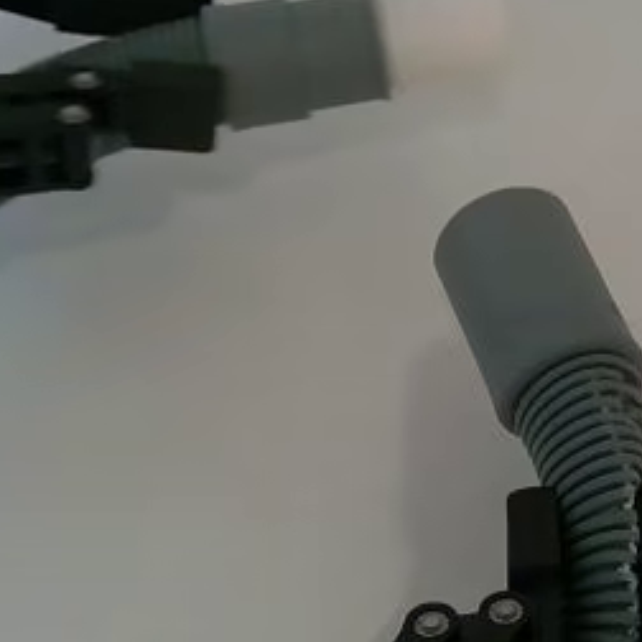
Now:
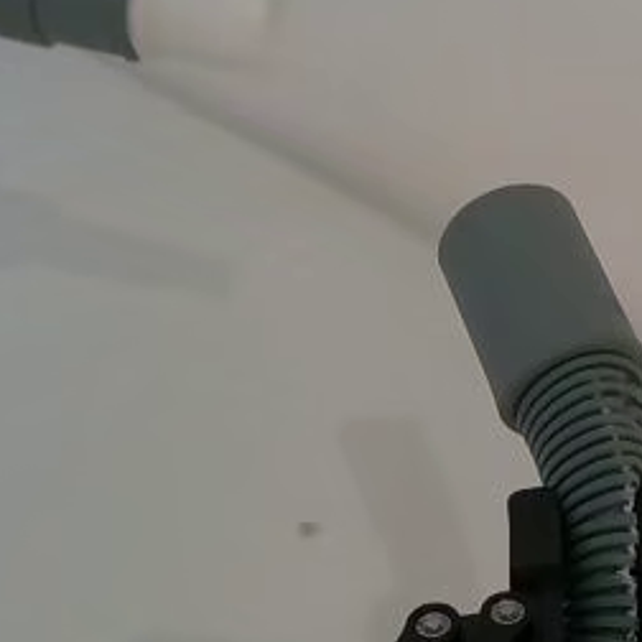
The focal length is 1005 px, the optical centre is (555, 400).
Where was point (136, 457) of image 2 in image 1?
[366, 315]
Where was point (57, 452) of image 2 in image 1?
[276, 330]
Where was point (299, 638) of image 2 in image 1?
hidden
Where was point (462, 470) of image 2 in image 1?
out of view
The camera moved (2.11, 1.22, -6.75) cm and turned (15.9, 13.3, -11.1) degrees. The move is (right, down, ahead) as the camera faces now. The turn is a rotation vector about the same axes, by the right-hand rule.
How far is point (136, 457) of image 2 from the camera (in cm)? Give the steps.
Match in image 1: (366, 315)
Lens distortion: small
Without the rotation = (366, 315) rotated by (-15.9, -13.3, 11.1) degrees = (99, 538)
Disparity in y = 538 - 457 = 81 px
Pixels from centre = 538 - 400 = 138 px
Depth = (focal length * move down - pixels from centre * move ahead) / disparity = (1005 * 1.22 - 138 * (-6.75)) / 81 = (1226.1 - (-931.5)) / 81 = 2157.6 / 81 = 26.6 cm
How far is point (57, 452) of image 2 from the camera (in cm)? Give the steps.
Match in image 1: (276, 330)
Lens distortion: small
Without the rotation = (276, 330) rotated by (-15.9, -13.3, 11.1) degrees = (-10, 535)
Disparity in y = 535 - 452 = 83 px
Pixels from centre = 535 - 400 = 135 px
Depth = (focal length * move down - pixels from centre * move ahead) / disparity = (1005 * 1.22 - 135 * (-6.75)) / 83 = (1226.1 - (-911.25)) / 83 = 2137.35 / 83 = 25.8 cm
